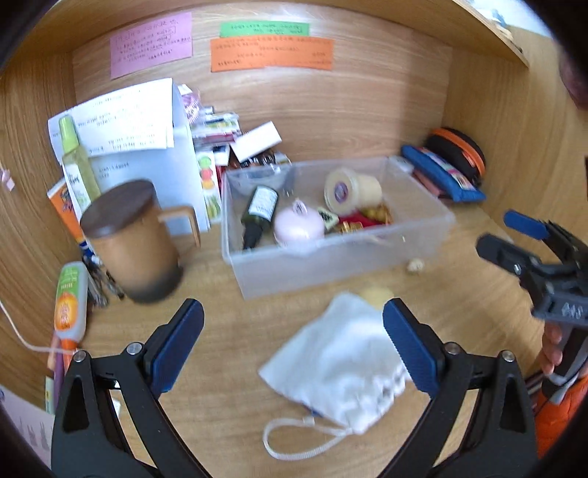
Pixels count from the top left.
Q: Report the vector from the camera to the brown lidded mug as three numbers in metres, with axes x right, y up, z forward.
A: -0.144, -0.001, 0.158
Q: What is the camera-relative position of the cream cup, in metres, with the axes x right, y up, z forward?
A: 0.076, 0.065, 0.281
Q: Taking the camera as the origin, where is the white drawstring pouch? Express it as x, y, z in metres along x right, y up, z forward.
A: 0.031, -0.085, 0.128
Q: Give the 3D coordinates of the dark bottle relative to the camera origin, in metres, with the axis convention x right, y up, z forward.
A: -0.042, 0.030, 0.271
